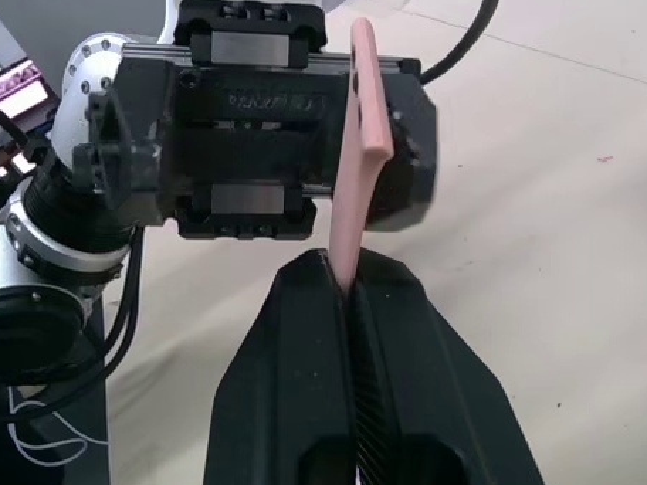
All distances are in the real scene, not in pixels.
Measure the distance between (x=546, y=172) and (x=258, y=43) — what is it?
239 mm

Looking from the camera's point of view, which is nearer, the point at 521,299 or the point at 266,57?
the point at 266,57

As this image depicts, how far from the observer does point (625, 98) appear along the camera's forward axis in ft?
1.134

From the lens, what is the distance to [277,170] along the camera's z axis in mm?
143

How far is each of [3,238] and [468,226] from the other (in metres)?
0.249

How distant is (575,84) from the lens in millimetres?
375

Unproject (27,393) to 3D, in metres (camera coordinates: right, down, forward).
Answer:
(-0.181, 0.093, 0.333)

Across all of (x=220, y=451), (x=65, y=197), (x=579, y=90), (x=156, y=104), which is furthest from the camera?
(x=579, y=90)

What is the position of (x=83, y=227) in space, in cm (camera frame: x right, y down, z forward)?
(-11.7, -0.7, 26.5)

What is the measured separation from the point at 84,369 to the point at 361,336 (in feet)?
0.939

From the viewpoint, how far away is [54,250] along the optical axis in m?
0.264

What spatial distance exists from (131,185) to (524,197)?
26.2 centimetres

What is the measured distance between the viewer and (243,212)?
0.479 feet

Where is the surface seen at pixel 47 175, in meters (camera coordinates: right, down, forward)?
(-0.131, -0.032, 0.255)

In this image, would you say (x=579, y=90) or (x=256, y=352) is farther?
(x=579, y=90)

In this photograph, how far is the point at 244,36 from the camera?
0.447ft

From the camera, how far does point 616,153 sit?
0.316 metres

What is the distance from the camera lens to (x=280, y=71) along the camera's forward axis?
138mm

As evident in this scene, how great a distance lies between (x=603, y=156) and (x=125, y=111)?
286 mm

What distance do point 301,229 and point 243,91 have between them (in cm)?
4.1

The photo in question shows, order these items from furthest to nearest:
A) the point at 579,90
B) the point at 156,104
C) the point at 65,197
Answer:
the point at 579,90 → the point at 65,197 → the point at 156,104

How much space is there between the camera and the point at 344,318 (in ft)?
0.242
